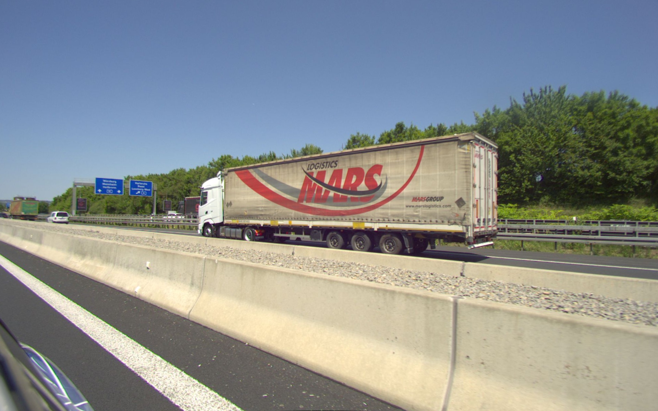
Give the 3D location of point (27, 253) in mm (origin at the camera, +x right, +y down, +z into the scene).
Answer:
(-10466, 1705, 12080)

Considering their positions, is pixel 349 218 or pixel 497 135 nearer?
pixel 349 218

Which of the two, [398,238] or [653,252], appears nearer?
[398,238]

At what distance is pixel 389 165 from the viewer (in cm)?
1236

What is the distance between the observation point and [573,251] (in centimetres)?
1620

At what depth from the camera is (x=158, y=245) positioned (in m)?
9.41

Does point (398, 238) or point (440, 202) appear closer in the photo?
point (440, 202)

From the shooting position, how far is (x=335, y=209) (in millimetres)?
13886

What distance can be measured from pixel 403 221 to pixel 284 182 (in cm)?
635

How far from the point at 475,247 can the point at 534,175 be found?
365cm

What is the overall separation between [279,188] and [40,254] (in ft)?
29.5

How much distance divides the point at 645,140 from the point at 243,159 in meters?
63.6

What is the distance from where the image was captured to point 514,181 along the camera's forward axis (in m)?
9.64

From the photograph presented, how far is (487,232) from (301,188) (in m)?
7.95

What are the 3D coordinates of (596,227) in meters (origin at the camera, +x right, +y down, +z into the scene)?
(11.31, 0.93, 14.21)

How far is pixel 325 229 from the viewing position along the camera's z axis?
1418 cm

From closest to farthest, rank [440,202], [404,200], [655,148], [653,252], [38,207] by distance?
[440,202], [404,200], [653,252], [655,148], [38,207]

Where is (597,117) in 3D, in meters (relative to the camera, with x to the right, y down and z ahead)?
(25.80, -7.95, 32.25)

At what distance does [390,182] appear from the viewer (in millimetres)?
12248

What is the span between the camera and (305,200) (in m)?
15.0

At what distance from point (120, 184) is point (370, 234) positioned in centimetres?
7994

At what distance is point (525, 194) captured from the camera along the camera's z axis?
9.47 m

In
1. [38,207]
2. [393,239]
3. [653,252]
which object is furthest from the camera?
[38,207]
